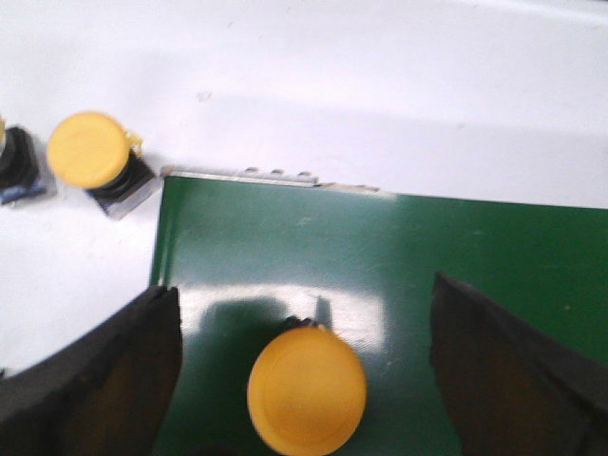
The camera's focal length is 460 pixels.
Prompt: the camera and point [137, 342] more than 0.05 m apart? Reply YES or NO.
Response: YES

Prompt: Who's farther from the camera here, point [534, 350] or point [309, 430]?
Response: Point [309, 430]

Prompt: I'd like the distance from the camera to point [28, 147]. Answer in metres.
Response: Around 0.269 m

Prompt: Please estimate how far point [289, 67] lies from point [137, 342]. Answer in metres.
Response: Around 0.268 m

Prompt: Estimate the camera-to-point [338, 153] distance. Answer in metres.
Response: Around 0.318 m

